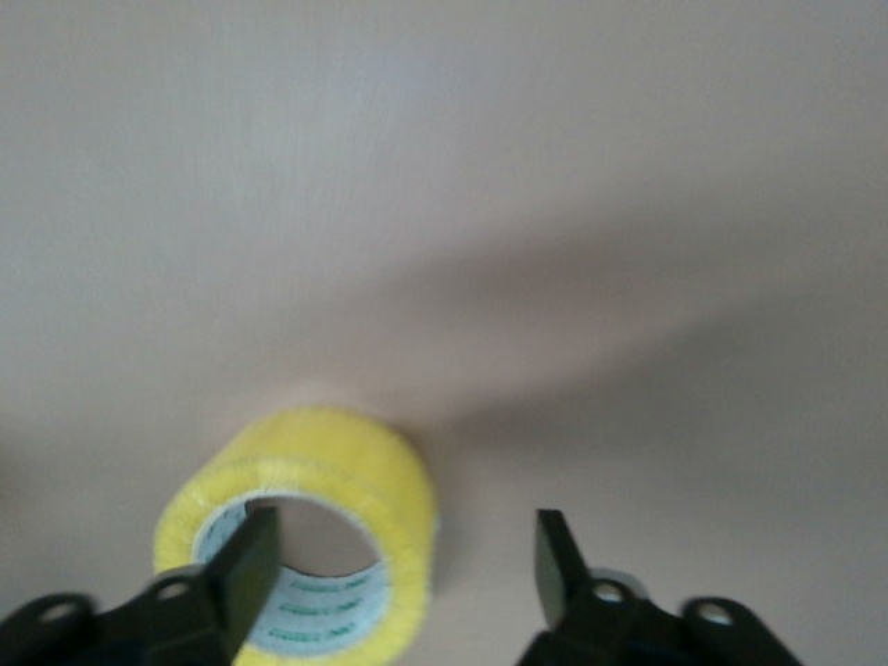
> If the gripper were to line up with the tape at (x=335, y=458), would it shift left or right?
left
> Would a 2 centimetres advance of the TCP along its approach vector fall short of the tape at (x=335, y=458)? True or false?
true
